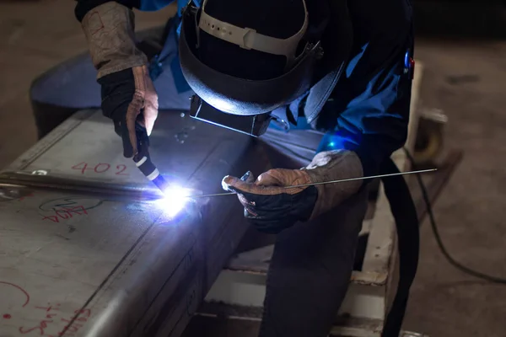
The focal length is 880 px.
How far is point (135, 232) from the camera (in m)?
1.537
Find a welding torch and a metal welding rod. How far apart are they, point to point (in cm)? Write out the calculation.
Welding torch: at (147, 161), depth ~ 164.3 cm
Metal welding rod: at (326, 182), depth ~ 155.9 cm
Gap in the image plane ~ 33.1 cm
Depth gap = 164.3 - 155.9 = 8.4 cm
Total distance = sqrt(gap in the image plane**2 + depth gap**2) = sqrt(33.1**2 + 8.4**2) = 34.1 cm
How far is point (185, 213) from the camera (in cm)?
160.8
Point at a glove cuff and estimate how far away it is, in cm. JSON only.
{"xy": [334, 173], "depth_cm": 165.5}
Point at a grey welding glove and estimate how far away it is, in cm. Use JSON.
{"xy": [298, 200], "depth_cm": 158.6}
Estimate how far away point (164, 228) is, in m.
1.558
